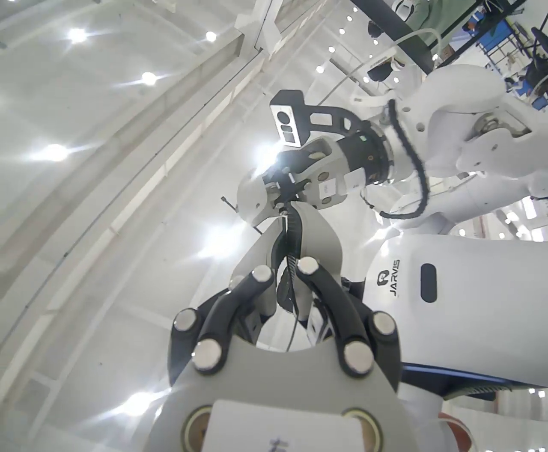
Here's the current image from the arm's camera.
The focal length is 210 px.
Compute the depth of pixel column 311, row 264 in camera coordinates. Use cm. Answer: Around 9.5 centimeters.
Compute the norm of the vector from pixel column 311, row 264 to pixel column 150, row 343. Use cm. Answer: Around 701.2 centimeters.
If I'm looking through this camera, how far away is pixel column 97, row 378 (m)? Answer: Around 4.519 meters.
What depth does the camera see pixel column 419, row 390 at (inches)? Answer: Around 12.5 inches.
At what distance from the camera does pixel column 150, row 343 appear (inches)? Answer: Around 200.8 inches.
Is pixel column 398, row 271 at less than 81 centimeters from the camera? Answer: Yep.
